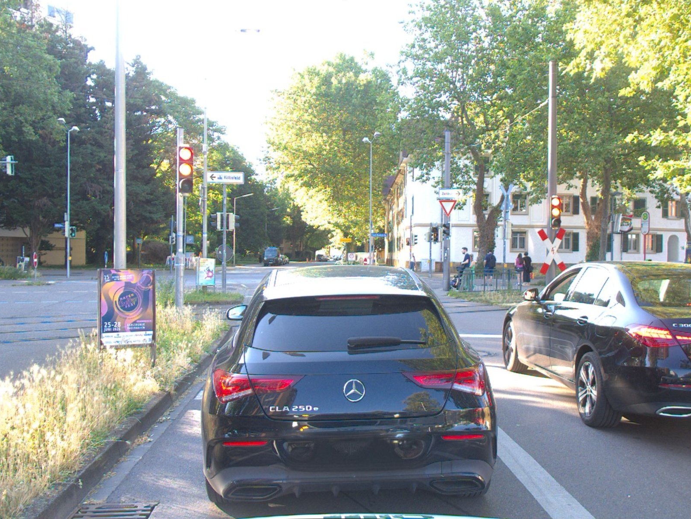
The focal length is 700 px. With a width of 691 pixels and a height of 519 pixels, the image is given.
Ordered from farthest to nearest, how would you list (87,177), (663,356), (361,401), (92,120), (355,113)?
(355,113)
(92,120)
(87,177)
(663,356)
(361,401)

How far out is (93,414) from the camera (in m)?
5.62

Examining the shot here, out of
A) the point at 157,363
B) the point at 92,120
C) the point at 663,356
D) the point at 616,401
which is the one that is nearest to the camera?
the point at 663,356

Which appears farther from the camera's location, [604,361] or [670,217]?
[670,217]

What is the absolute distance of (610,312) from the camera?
6.19 meters

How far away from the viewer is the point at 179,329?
12765 millimetres

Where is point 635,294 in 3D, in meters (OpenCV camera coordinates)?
(2.47, 0.28, 5.95)

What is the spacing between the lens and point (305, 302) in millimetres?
4106

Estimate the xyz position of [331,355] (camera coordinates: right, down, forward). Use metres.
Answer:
(-0.08, 0.48, 3.69)

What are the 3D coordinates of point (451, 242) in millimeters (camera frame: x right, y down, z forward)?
(8974, -1358, 58762)

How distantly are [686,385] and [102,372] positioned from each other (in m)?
5.51

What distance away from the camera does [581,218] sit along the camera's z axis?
5935 cm

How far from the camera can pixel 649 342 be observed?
551cm

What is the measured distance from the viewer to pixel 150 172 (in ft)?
197

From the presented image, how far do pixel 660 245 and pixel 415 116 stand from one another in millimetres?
29835

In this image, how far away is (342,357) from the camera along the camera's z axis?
366 centimetres

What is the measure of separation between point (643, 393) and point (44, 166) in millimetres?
54945

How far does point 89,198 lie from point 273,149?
17.0m

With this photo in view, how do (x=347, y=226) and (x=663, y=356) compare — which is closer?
(x=663, y=356)

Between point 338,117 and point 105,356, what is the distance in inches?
2247

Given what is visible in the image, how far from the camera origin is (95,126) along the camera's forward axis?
2258 inches

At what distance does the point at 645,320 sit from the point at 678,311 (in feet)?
0.93
